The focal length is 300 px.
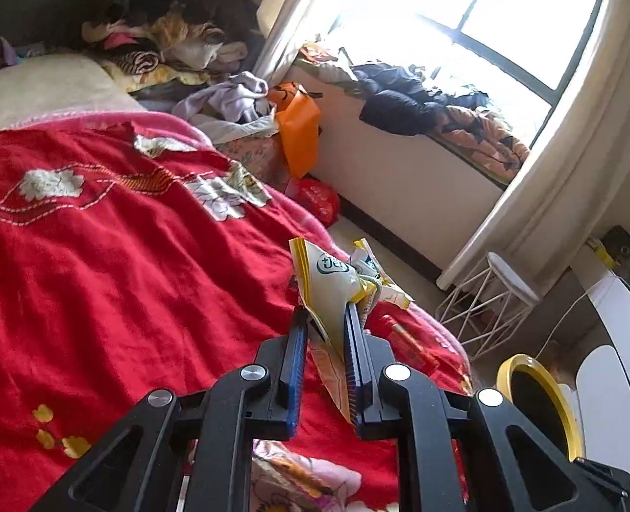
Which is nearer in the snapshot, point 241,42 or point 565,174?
point 565,174

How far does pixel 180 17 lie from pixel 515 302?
2038 millimetres

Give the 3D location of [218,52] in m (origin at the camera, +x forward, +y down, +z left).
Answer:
(1.299, -1.089, 0.526)

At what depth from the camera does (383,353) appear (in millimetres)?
92

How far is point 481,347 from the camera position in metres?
1.136

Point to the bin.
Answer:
(560, 403)

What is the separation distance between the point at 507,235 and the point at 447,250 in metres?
0.363

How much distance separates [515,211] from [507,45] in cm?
141.2

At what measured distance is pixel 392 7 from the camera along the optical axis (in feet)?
5.489

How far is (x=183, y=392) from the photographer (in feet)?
0.635

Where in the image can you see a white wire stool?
(492, 304)

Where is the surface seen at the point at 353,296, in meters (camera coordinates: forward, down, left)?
(0.121, 0.016, -0.016)

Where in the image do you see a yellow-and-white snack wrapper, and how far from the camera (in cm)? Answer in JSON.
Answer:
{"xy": [333, 283], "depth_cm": 12.0}

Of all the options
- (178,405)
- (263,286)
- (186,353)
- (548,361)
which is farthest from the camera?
(548,361)

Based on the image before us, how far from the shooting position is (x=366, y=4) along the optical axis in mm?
1725

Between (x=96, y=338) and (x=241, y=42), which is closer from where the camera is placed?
(x=96, y=338)

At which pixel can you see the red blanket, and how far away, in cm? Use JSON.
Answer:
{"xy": [100, 276], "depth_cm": 22.6}

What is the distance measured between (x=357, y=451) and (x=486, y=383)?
1.220m

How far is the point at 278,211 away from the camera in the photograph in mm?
443

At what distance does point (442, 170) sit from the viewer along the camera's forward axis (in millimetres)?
1368

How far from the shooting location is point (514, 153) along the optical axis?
3.794 ft
